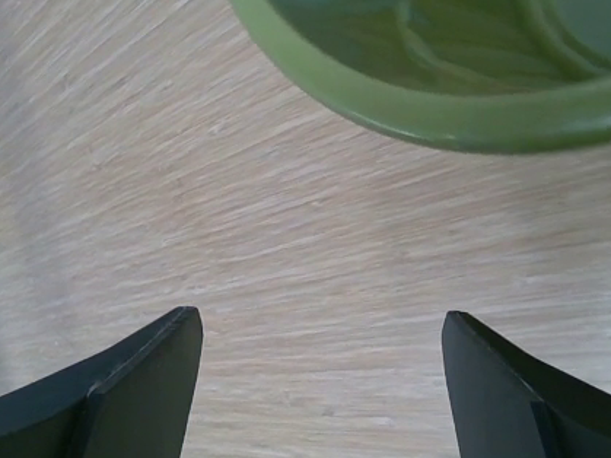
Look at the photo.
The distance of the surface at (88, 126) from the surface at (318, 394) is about 305 millimeters.
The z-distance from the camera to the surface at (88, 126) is 492 millimeters.
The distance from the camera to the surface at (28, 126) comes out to 566 millimeters.
